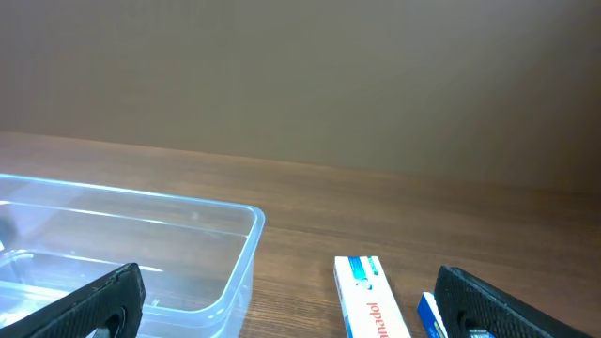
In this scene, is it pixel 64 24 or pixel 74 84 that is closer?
pixel 64 24

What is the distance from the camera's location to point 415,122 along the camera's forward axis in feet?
1.892

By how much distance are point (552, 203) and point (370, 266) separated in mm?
446

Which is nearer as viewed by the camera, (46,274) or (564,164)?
(46,274)

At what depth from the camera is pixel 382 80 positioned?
55.0cm

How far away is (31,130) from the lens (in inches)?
27.25

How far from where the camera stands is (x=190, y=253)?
0.368 meters

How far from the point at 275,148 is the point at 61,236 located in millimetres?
388

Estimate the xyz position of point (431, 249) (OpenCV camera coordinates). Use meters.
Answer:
(0.182, 0.111, 0.414)

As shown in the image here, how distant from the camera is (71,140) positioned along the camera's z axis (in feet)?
2.223

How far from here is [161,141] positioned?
0.663 meters

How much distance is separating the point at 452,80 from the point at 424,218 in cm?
25.1

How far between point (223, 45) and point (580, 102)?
0.639m

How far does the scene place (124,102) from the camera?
2.079ft

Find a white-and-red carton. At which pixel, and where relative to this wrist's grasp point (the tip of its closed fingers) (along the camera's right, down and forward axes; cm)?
(370, 300), offset (7.2, 9.6, 20.5)

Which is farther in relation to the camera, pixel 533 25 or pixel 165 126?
pixel 165 126

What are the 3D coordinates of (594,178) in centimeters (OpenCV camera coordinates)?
(57.1, 2.1, 58.1)

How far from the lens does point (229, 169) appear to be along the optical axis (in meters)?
0.596
